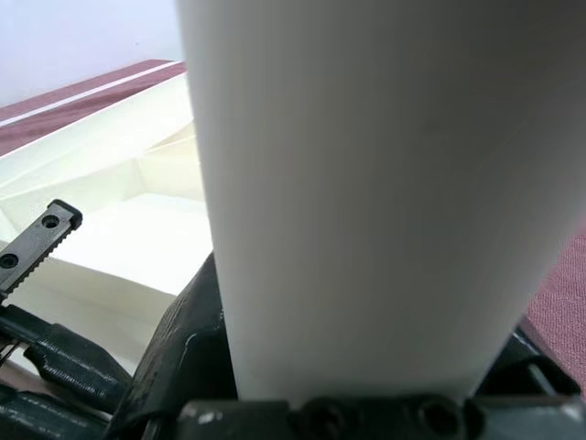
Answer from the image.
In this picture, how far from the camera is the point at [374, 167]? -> about 45mm
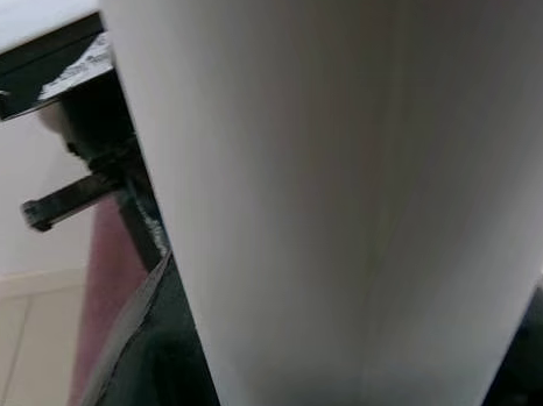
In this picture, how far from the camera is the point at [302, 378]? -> about 66mm
